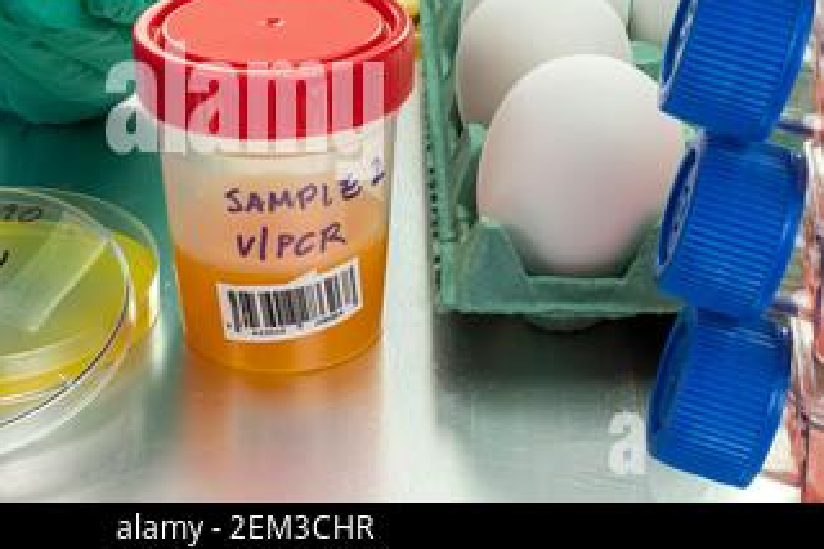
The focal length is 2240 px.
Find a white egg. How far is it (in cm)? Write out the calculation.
Location: (580, 166)
Opposite edges: (549, 271), (608, 60)
Span in pixels = √((608 − 549)² + (271 − 60)²) = 219 px
True span ≈ 5.3 cm
Distance from the camera = focal length × true span ÷ span in pixels = 2240 × 5.3 ÷ 219 = 54.2 cm
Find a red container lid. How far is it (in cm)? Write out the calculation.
Location: (274, 57)
Opposite edges: (140, 63), (413, 55)
Span in pixels = √((413 − 140)² + (63 − 55)²) = 273 px
True span ≈ 6.3 cm
Distance from the camera = focal length × true span ÷ span in pixels = 2240 × 6.3 ÷ 273 = 51.7 cm
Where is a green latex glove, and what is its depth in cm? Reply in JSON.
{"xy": [24, 6], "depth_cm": 62.7}
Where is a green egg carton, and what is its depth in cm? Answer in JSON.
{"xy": [485, 240], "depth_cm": 53.7}
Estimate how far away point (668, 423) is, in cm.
50.1
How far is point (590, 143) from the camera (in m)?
0.533
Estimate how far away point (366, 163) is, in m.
0.532
